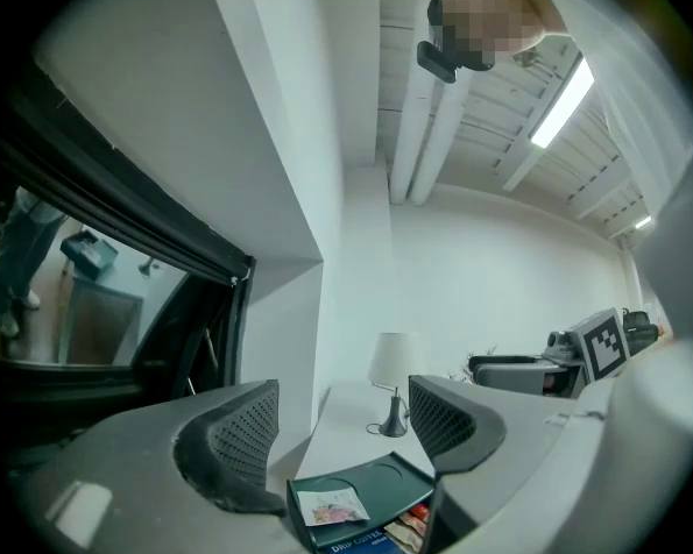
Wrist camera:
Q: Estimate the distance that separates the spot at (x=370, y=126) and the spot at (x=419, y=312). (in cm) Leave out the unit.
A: 145.5
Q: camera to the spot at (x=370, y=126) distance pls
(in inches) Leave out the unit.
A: 42.2
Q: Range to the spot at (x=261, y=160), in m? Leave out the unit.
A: 0.230
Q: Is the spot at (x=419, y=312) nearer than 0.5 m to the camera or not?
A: no
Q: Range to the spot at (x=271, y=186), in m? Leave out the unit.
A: 0.287
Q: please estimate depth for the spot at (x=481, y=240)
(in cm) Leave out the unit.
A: 146.0
